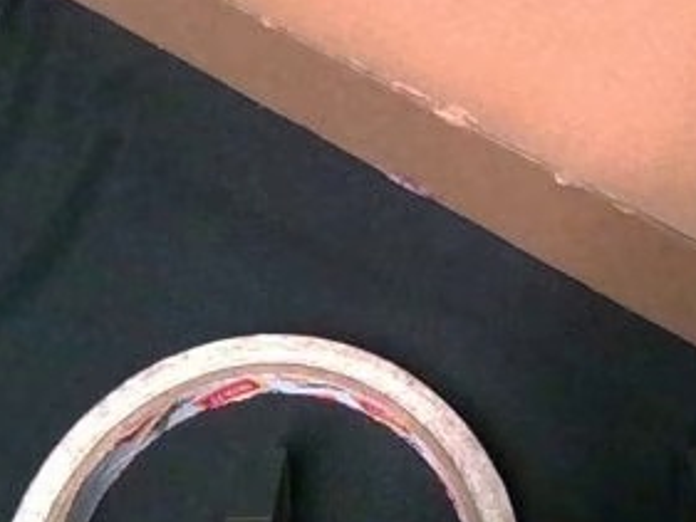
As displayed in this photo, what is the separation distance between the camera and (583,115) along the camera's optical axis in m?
0.22

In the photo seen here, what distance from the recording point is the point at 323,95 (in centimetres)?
20.5

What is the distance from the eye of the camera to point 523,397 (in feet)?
0.63

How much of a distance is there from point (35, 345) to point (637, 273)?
123 mm

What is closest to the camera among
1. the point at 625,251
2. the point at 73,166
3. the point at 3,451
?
the point at 625,251

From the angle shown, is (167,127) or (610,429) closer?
(610,429)

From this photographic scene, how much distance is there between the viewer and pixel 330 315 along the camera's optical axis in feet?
0.67

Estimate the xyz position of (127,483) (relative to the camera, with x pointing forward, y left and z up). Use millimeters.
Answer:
(195, 41, -42)

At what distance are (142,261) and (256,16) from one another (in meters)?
0.06

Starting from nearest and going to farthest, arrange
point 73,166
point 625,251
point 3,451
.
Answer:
point 625,251 < point 3,451 < point 73,166

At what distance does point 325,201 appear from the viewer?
21.7cm

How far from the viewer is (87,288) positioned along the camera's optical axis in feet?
0.70

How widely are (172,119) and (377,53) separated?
0.05 metres

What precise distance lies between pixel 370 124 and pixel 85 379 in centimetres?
7.7

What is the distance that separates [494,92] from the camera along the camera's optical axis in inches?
8.81

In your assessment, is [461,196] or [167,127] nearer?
[461,196]

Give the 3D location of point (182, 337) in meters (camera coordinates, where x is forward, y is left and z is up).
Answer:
(0.207, 0.034, -0.015)

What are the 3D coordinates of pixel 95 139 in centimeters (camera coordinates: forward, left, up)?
(23.0, 5.8, 2.8)

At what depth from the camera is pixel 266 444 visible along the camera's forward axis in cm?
19.5

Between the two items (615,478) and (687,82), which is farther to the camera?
(687,82)

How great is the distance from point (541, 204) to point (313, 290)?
5.3 centimetres

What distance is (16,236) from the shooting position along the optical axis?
22.1 cm
